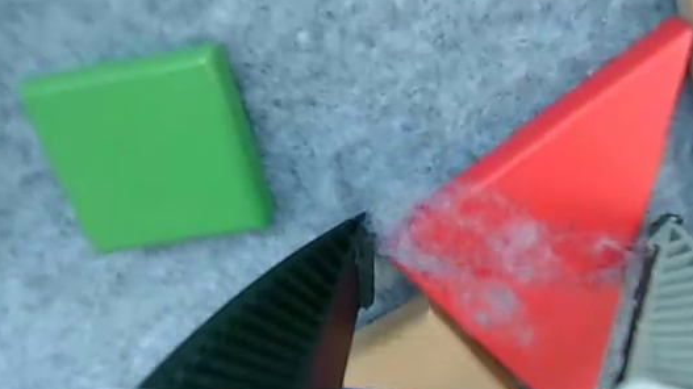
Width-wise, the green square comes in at 3.5 centimetres.
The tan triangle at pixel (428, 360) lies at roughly 12.5 centimetres from the camera.
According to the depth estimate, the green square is 10.4 centimetres from the camera.
